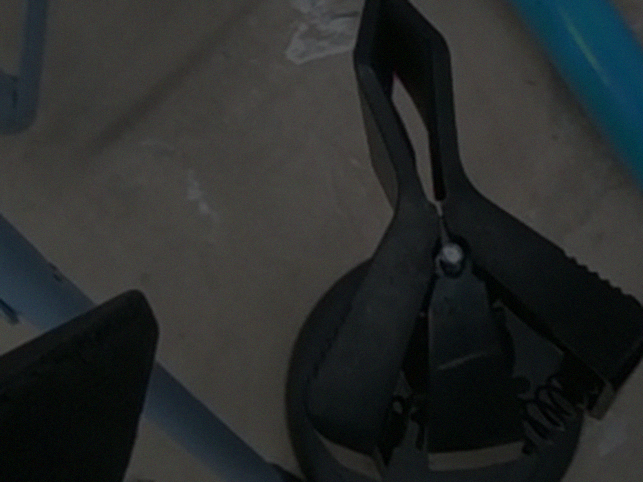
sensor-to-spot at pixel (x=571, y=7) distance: 35 cm
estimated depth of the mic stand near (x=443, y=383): 14 cm
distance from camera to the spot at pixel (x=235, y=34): 39 cm
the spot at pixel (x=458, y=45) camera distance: 38 cm
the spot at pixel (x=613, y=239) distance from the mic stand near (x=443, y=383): 24 cm
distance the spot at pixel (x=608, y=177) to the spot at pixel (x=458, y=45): 8 cm
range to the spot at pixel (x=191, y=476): 36 cm
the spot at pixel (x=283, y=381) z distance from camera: 36 cm
